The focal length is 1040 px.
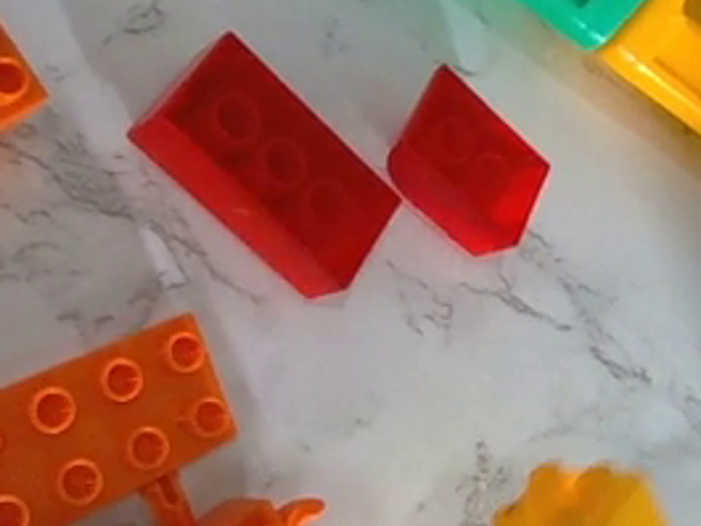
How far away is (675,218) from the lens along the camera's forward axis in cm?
37.5

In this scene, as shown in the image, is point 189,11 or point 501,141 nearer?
point 189,11

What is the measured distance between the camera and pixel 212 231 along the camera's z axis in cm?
26.9

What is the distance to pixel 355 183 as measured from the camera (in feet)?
0.882

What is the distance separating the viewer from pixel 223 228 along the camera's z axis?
271mm

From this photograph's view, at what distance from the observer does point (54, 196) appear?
24.8 centimetres

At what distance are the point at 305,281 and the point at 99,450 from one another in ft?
0.212

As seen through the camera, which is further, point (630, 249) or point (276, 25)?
point (630, 249)

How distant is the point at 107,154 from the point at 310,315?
0.067 metres

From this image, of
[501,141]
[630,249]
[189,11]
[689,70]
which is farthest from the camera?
[630,249]

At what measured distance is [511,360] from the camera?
1.043ft

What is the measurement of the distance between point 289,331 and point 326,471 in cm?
3.7

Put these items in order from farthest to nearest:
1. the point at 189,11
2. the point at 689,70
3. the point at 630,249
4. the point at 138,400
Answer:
1. the point at 630,249
2. the point at 689,70
3. the point at 189,11
4. the point at 138,400

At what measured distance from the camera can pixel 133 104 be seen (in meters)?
0.262

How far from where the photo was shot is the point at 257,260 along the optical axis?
275 millimetres

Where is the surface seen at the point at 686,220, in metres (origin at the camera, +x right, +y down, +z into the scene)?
(0.126, -0.016, 0.379)

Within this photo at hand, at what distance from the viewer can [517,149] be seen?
0.302 meters

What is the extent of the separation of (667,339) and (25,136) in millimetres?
226

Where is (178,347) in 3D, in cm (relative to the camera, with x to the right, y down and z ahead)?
(-3.9, 1.9, 24.7)

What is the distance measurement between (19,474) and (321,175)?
0.097m

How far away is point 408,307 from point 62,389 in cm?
10.6

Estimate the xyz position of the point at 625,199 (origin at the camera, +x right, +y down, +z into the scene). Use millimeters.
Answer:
(98, -22, 361)

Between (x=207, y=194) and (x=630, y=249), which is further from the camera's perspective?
(x=630, y=249)
